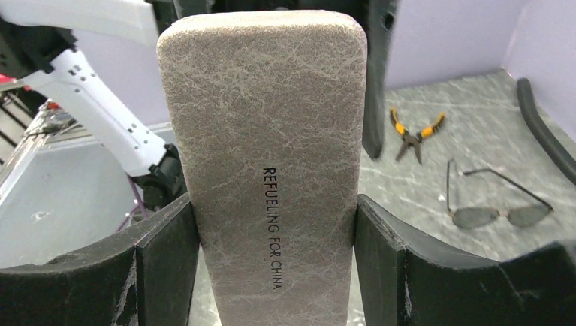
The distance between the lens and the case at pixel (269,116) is 10.8cm.
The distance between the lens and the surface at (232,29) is 9.5cm.
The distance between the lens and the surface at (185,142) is 11.2cm.
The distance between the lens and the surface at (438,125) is 66.3cm.
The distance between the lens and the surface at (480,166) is 58.9cm.
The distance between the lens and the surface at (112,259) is 7.4cm.
